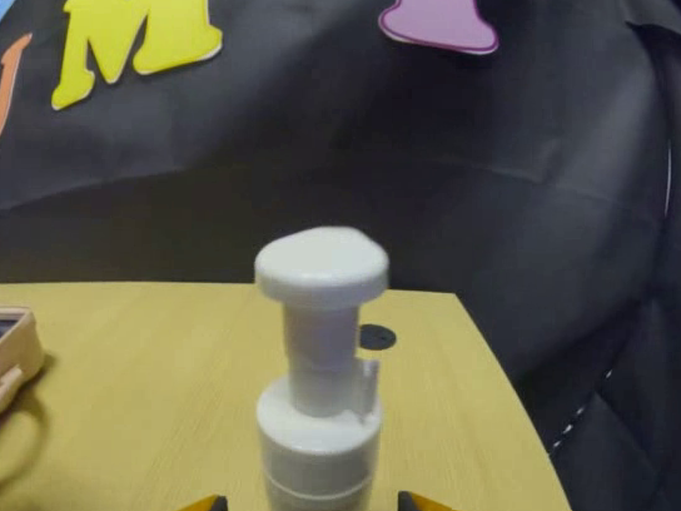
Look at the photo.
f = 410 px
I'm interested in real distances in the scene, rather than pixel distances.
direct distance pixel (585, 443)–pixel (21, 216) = 1348 mm
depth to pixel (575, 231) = 625 mm
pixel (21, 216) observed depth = 648 mm
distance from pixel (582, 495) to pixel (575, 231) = 685 mm
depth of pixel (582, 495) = 689 mm
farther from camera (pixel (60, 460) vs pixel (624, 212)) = Pixel (624, 212)
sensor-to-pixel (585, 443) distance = 742 mm
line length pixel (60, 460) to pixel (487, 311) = 669 mm
